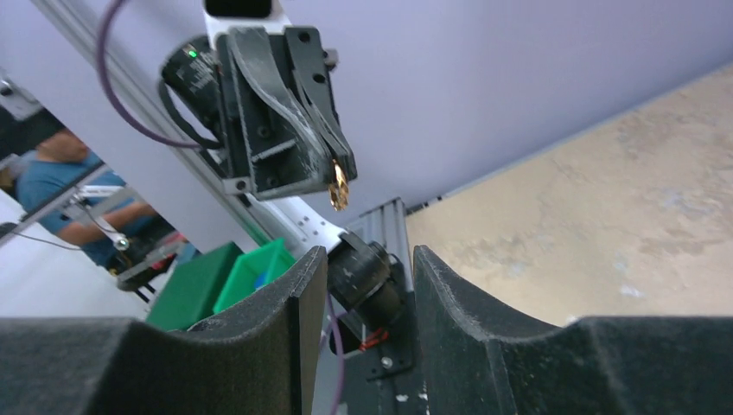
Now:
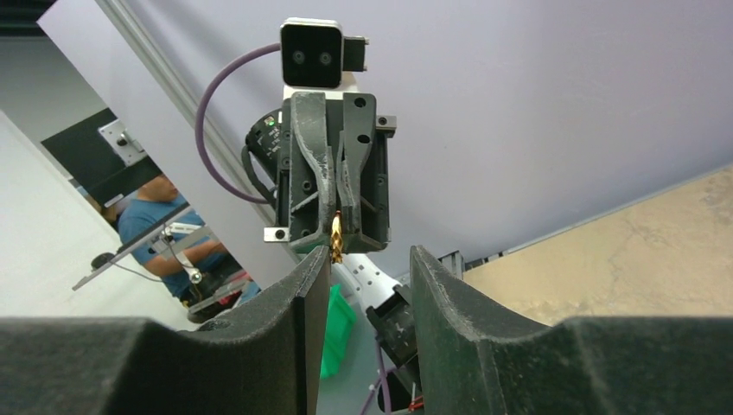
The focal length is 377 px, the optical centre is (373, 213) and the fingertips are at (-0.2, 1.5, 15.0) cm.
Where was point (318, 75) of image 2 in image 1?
[245, 4]
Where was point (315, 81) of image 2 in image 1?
[242, 11]
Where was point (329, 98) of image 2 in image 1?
[269, 33]
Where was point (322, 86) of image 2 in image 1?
[251, 17]
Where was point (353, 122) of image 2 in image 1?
[303, 60]
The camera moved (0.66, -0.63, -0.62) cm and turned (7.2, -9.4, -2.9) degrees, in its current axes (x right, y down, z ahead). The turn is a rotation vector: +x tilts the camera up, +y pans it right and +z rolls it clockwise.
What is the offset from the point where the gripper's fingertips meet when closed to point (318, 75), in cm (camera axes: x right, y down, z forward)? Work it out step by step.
Same point in image 1: (245, 4)
Lens distortion: small, but the shift is too small to rely on once the turn is undone
Depth by eye ≈ 26.3 cm
Right of the camera = (x - centre x) * depth / focal length = (318 - 373) * 26.3 / 377 = -3.8 cm
Down from the camera = (y - centre y) * depth / focal length = (75 - 213) * 26.3 / 377 = -9.6 cm
Offset = (right, down, depth) - fingertips = (-3.8, -9.6, 26.3) - (-0.2, 1.5, 15.0) = (-3.6, -11.1, 11.3) cm
Between the fingers? no
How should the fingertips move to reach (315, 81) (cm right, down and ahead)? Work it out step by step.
Same point in image 1: (242, 11)
Lens distortion: small, but the shift is too small to rely on once the turn is undone
Depth by eye ≈ 26.5 cm
Right of the camera = (x - centre x) * depth / focal length = (315 - 373) * 26.5 / 377 = -4.1 cm
Down from the camera = (y - centre y) * depth / focal length = (81 - 213) * 26.5 / 377 = -9.3 cm
Offset = (right, down, depth) - fingertips = (-4.1, -9.3, 26.5) - (-0.2, 1.5, 15.0) = (-3.9, -10.8, 11.5) cm
Between the fingers? no
